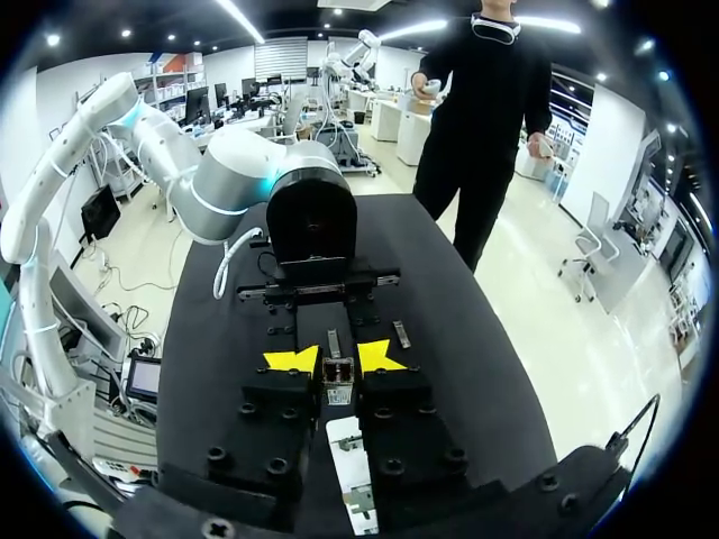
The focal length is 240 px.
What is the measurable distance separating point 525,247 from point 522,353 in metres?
1.193

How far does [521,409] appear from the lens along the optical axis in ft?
0.894

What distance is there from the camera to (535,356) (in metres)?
1.069

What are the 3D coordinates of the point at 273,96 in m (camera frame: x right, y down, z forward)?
(-0.660, -1.503, 1.684)

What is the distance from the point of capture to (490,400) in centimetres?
29.7

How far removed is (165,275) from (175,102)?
14.304 feet

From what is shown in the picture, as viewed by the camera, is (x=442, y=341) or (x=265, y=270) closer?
(x=442, y=341)

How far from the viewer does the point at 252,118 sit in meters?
1.668

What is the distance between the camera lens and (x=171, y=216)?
1.925 metres

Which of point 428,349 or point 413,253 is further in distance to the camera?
point 413,253

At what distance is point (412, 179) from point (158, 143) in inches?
107.03

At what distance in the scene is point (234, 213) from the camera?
27.8 centimetres

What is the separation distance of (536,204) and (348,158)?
2.719 metres

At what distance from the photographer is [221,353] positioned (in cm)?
35.3

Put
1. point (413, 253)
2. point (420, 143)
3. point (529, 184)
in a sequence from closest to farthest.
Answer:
point (413, 253), point (420, 143), point (529, 184)

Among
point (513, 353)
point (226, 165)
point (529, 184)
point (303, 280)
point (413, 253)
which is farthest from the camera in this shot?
point (529, 184)

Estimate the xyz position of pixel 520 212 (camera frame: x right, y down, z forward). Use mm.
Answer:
(2130, -609, 2298)

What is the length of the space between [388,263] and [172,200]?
17.03 inches

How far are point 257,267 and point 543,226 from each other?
10.203 ft

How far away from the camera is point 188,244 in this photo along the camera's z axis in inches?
66.89

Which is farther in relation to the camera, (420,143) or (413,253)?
(420,143)

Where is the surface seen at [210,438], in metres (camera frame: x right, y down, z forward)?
(-0.209, 0.271, 0.244)

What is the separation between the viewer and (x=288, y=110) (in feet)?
6.587
